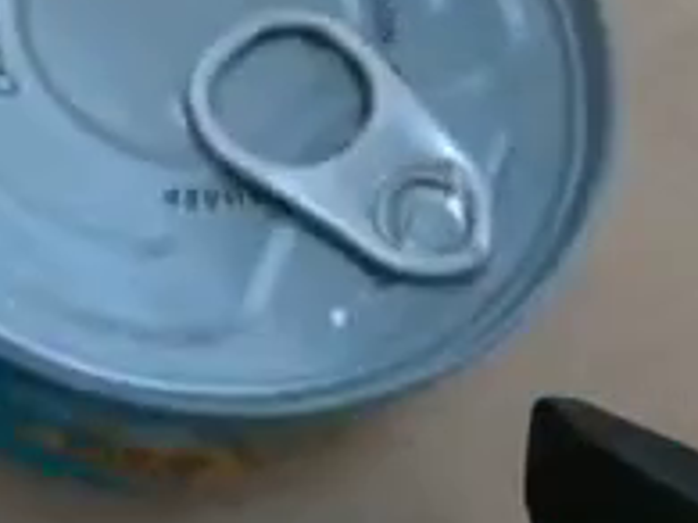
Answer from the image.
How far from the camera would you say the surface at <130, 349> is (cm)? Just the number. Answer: 8.8
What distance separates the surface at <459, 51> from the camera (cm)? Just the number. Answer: 10.8
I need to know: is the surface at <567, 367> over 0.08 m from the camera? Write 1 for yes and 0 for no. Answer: 1
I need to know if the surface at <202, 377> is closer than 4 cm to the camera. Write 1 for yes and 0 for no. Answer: 0
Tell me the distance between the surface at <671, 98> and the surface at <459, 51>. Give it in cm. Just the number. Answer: 6.4
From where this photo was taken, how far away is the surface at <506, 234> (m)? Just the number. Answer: 0.102
